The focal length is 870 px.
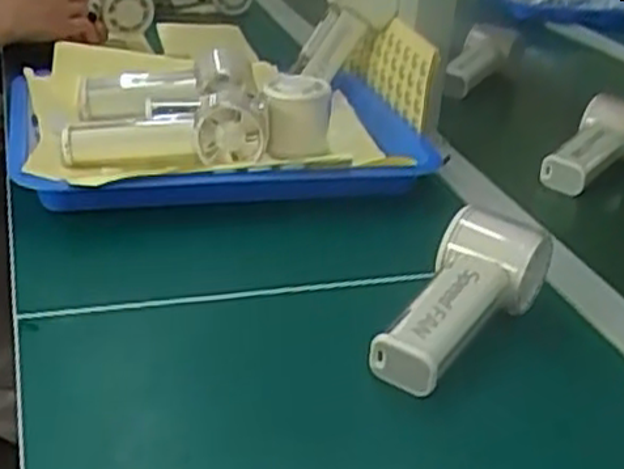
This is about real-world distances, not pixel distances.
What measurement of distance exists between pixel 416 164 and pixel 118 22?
460mm

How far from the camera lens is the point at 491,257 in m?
0.54

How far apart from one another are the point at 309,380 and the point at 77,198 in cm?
20.9

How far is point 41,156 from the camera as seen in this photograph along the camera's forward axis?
691 mm

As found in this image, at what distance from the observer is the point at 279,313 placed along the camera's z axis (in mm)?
579

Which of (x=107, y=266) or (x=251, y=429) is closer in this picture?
(x=107, y=266)

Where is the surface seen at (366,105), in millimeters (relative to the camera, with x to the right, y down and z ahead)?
(54, -126, 852)

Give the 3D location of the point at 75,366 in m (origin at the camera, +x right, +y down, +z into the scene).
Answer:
(-0.151, 0.084, 0.562)

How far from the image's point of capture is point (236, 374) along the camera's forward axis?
2.014 feet

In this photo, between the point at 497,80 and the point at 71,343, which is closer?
the point at 71,343

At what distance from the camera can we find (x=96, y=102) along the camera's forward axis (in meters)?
0.77

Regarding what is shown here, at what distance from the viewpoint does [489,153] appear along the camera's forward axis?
107.2 centimetres

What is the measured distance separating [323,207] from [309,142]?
0.384ft

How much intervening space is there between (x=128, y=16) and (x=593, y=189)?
21.63 inches

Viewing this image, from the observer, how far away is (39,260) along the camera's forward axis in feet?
1.89

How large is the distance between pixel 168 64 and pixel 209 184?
9.25 inches

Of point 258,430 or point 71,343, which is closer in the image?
point 71,343

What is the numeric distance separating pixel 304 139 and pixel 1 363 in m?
0.41

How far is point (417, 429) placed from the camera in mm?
653

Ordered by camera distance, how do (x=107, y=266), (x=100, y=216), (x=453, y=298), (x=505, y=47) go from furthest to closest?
(x=505, y=47) > (x=100, y=216) > (x=107, y=266) > (x=453, y=298)

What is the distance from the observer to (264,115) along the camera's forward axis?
711 millimetres

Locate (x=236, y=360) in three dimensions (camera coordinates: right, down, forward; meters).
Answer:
(-0.052, 0.087, 0.605)

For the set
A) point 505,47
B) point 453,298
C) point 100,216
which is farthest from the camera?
point 505,47
